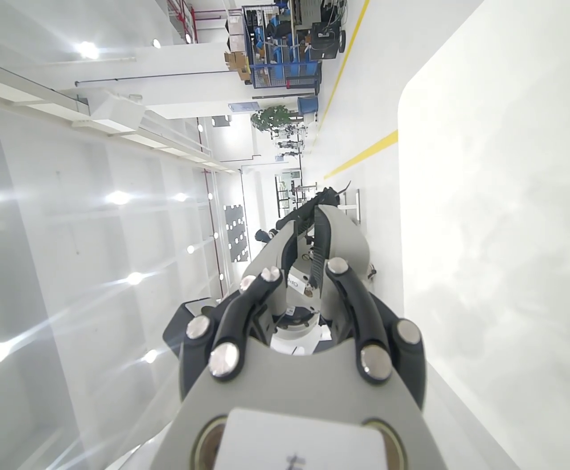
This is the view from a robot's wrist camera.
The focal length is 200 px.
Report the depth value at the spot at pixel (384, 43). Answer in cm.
182.6 centimeters.
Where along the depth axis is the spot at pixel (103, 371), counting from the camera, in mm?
3478 millimeters.
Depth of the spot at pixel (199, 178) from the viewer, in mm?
7209 millimeters.
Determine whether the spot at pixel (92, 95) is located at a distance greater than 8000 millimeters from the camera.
No.
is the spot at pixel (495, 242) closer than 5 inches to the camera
No.
